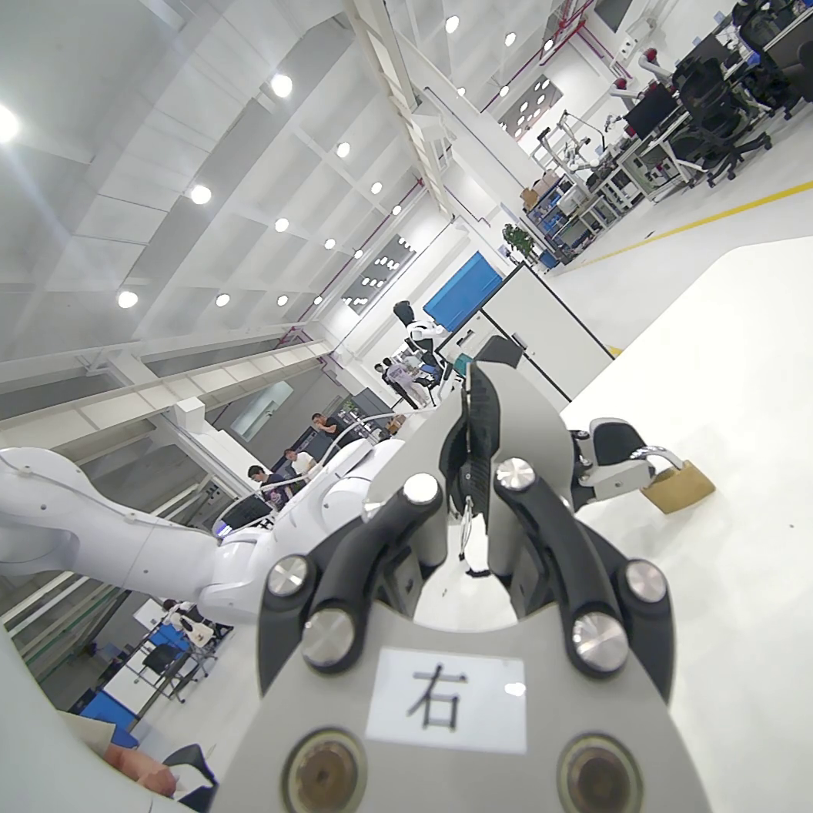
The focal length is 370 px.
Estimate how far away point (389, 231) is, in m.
6.02
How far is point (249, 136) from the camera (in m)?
3.39
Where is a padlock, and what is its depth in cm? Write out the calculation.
Location: (679, 485)
Edges: (648, 497), (685, 460)
Size in pixels = √((685 - 648)² + (497 - 460)²) = 52 px
Real size ≈ 4.1 cm
Depth = focal length × real size / size in pixels = 370 × 4.1 / 52 = 29.2 cm
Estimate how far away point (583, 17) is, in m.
5.17
